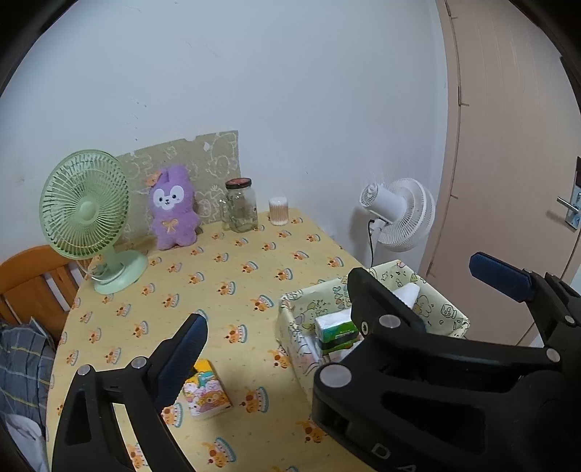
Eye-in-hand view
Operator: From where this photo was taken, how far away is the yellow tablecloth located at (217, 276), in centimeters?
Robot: 45 cm
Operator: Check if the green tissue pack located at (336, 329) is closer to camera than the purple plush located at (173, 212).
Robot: Yes
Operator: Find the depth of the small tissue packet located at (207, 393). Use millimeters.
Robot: 214 mm
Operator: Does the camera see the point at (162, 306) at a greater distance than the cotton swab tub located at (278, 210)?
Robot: No
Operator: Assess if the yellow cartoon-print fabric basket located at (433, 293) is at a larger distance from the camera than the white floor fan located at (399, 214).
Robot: No
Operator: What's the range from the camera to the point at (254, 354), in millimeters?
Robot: 293 mm
